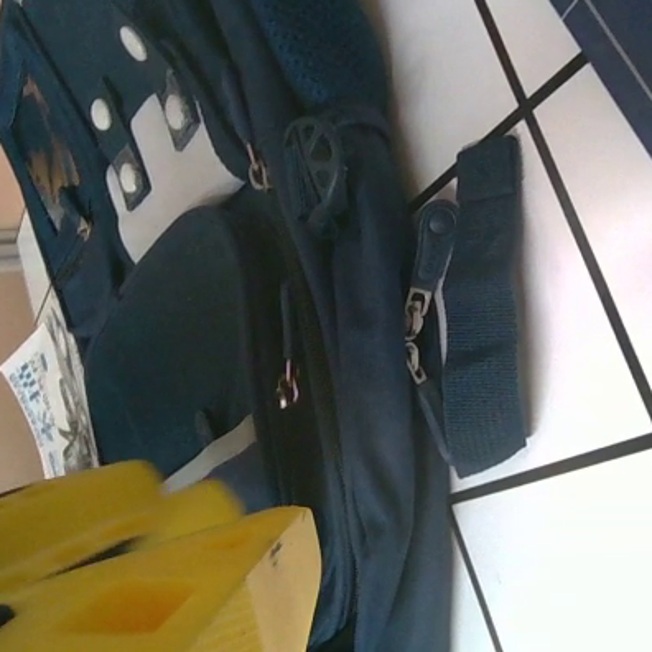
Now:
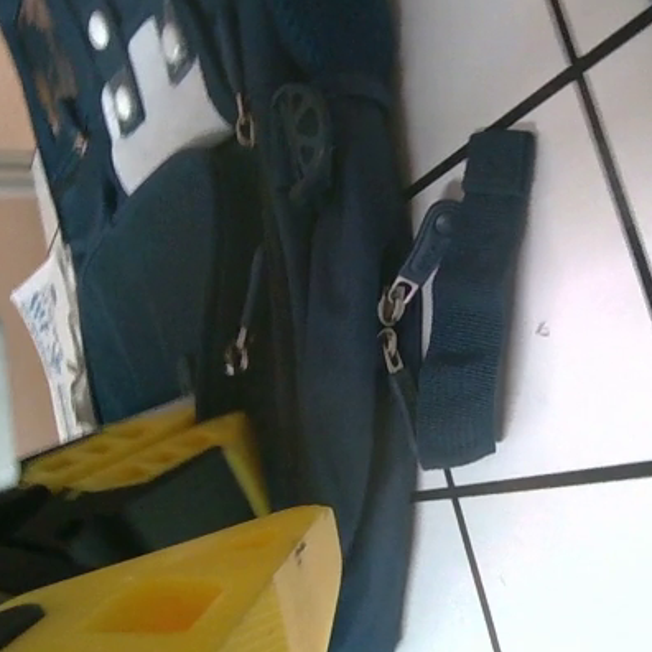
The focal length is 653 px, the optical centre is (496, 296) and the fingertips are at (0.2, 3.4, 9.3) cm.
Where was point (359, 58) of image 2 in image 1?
[360, 91]
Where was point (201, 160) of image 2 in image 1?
[212, 215]
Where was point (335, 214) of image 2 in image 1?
[351, 238]
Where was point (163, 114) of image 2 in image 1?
[170, 180]
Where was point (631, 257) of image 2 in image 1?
[584, 262]
